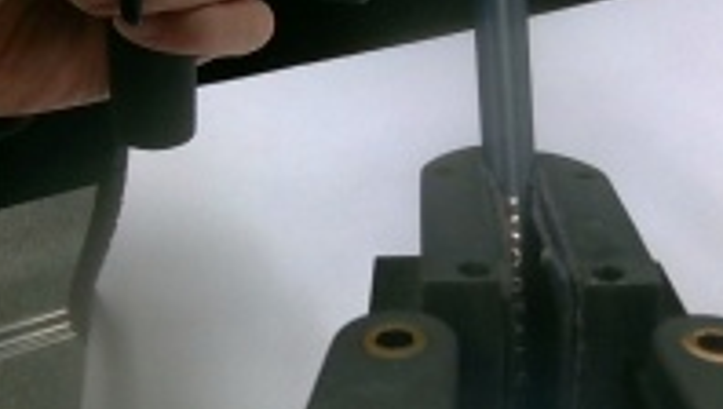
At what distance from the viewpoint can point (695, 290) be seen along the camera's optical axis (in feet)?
1.068

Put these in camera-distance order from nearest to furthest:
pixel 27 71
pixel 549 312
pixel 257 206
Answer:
pixel 549 312, pixel 27 71, pixel 257 206

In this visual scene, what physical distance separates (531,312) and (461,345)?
11mm

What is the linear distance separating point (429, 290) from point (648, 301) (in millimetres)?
21

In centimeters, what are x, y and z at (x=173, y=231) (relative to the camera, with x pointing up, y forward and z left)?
(-1.4, 43.0, 9.7)

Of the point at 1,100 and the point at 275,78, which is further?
the point at 275,78

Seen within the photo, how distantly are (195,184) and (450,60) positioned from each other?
198mm

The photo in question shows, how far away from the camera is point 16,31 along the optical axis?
0.822 ft

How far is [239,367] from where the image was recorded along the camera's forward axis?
33.8 centimetres

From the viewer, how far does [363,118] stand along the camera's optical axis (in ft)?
1.632

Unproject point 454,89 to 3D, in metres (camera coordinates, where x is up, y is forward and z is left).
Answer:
(0.075, 0.508, -0.061)

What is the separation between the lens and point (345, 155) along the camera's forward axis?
462 millimetres

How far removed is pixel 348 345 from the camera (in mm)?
72

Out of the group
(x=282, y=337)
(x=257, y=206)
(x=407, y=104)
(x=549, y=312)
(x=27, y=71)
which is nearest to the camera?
(x=549, y=312)

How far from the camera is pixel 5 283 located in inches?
65.45

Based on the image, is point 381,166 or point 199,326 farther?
point 381,166

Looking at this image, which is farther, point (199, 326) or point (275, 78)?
point (275, 78)

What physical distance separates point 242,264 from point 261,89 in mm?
195

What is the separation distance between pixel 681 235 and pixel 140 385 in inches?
9.67

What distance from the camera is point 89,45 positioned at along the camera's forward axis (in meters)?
0.259

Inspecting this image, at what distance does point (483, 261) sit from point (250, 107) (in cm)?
46.8

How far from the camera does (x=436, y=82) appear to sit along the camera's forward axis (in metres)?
0.522

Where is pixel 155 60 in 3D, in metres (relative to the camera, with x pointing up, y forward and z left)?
(0.043, 0.242, 0.061)
